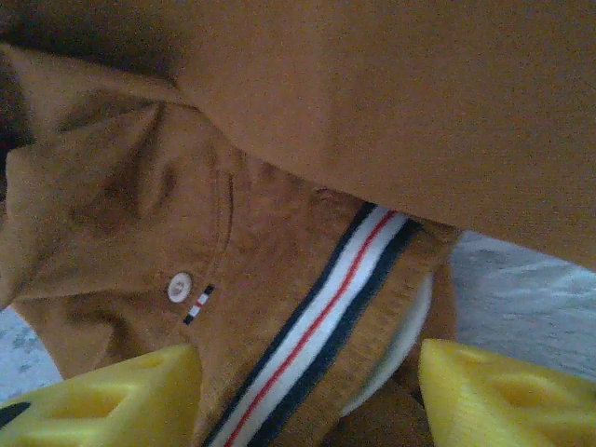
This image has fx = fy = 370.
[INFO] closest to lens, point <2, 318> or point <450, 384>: Point <450, 384>
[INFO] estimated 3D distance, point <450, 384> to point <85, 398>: 7.3 centimeters
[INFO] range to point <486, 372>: 7.1 centimeters
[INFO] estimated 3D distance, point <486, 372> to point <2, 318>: 59.5 centimeters
